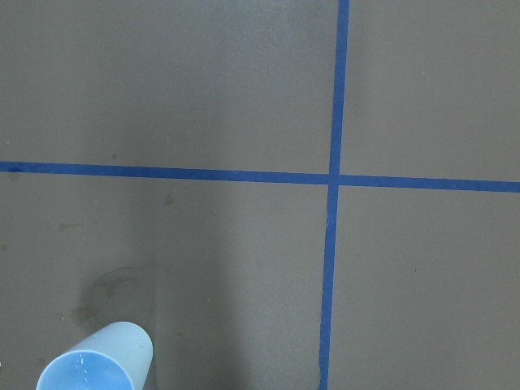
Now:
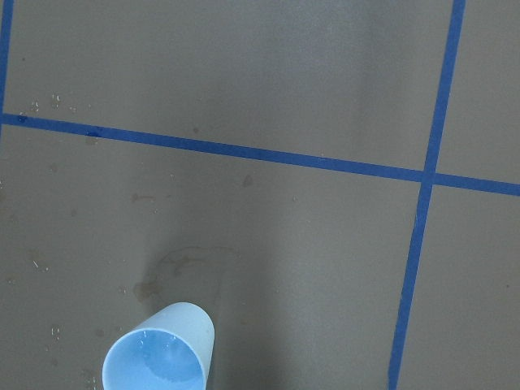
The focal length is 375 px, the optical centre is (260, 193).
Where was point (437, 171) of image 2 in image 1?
[341, 172]
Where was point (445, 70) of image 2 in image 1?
[337, 81]
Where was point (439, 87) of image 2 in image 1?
[333, 97]
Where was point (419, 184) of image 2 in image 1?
[327, 186]
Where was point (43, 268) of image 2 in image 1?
out of view
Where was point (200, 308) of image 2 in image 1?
[136, 325]
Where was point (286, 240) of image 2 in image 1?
[211, 251]
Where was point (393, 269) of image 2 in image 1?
[312, 266]
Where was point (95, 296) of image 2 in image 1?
[33, 325]
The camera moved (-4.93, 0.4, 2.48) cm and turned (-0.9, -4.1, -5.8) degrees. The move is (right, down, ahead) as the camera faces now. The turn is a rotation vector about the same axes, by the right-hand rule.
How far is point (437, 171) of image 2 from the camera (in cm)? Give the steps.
Same point in image 1: (341, 172)
Lens distortion: small
Without the rotation = (341, 172) rotated by (0.9, 4.1, 5.8) degrees = (372, 175)
Disparity in x = 372 - 437 = -65 px
Pixels from centre = 372 - 260 = 112 px
Depth = (focal length × move right - pixels from centre × move ahead) / disparity = (375 × (-4.93) - 112 × 2.48) / (-65) = (-1848.75 - 277.76) / (-65) = -2126.51 / (-65) = 32.7 cm
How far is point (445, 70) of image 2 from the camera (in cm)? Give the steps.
Same point in image 1: (337, 81)
Lens distortion: small
Without the rotation = (337, 81) rotated by (0.9, 4.1, 5.8) degrees = (377, 82)
Disparity in x = 377 - 445 = -68 px
Pixels from centre = 377 - 260 = 117 px
Depth = (focal length × move right - pixels from centre × move ahead) / disparity = (375 × (-4.93) - 117 × 2.48) / (-68) = (-1848.75 - 290.16) / (-68) = -2138.91 / (-68) = 31.5 cm
